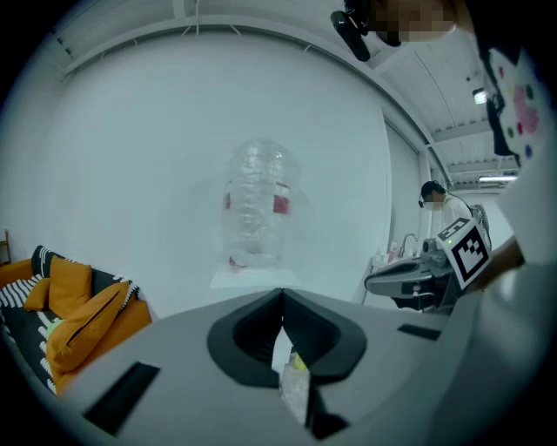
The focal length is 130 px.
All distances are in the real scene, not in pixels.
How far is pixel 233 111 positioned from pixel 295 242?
0.83m

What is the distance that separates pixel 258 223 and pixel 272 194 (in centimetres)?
10.3

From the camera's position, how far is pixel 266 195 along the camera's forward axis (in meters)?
0.40

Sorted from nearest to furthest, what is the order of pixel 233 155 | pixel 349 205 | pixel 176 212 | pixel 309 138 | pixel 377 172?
pixel 233 155, pixel 176 212, pixel 309 138, pixel 349 205, pixel 377 172

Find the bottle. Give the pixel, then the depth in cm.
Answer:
[257, 209], 39.7 cm

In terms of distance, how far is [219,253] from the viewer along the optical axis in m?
0.60

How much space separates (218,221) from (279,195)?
0.35 m

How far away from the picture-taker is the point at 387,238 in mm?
993

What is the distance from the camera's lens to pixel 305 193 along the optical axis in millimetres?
727

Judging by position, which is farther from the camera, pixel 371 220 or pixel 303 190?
pixel 371 220

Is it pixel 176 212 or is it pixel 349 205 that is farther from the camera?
pixel 349 205

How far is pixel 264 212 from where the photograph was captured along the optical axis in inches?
15.87

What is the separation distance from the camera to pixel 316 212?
0.75m

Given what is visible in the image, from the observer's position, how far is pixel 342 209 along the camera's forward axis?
0.81 m

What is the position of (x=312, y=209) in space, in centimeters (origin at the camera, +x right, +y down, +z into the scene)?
(19.7, -8.4, 74.6)

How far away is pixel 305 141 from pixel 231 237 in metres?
0.69

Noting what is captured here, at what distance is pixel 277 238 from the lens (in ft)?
1.47

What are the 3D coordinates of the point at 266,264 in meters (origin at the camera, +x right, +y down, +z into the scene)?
(-0.045, 0.148, 0.465)
